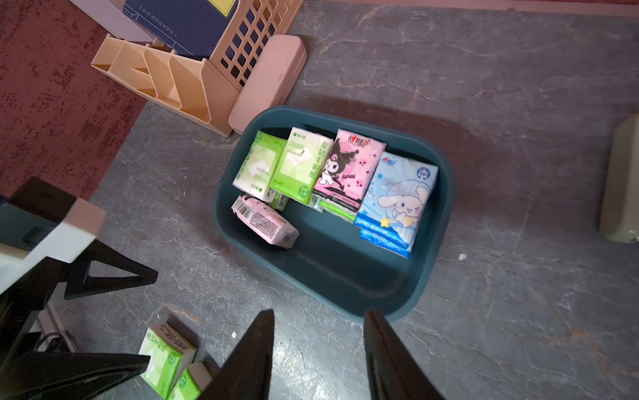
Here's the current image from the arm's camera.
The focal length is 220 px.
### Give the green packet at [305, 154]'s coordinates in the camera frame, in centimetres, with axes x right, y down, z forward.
-1.2, -4.3, 25.1

